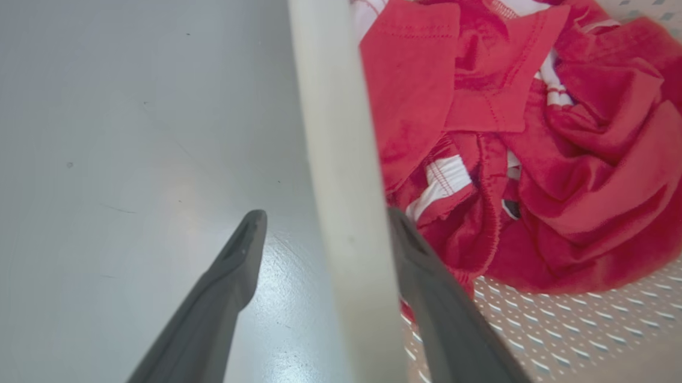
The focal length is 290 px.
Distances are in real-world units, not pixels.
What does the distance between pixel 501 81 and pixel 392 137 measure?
0.078m

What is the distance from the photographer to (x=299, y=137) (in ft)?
0.662

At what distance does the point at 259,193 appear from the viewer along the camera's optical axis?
197 millimetres

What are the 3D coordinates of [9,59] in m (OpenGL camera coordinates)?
(-0.194, 0.078, -0.160)

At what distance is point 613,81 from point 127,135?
0.300 metres

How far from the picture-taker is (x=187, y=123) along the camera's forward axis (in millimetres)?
185

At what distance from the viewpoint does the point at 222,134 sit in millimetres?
190

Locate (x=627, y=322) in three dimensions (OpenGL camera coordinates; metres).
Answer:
(0.158, -0.072, -0.163)

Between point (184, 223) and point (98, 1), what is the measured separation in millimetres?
141

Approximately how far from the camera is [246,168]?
0.638 feet

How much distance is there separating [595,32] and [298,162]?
0.219 meters

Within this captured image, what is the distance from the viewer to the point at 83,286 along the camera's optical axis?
181mm

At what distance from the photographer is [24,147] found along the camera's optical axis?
16.6 cm

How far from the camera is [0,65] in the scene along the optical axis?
159mm

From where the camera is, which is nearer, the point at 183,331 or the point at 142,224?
the point at 183,331

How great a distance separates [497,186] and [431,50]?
9.8 centimetres

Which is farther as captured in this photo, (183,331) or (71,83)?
(71,83)

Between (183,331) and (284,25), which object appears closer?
(183,331)

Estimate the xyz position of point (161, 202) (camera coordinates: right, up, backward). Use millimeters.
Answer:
(-115, -7, -186)

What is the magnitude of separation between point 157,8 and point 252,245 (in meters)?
0.174

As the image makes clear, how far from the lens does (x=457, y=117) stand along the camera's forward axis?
172mm
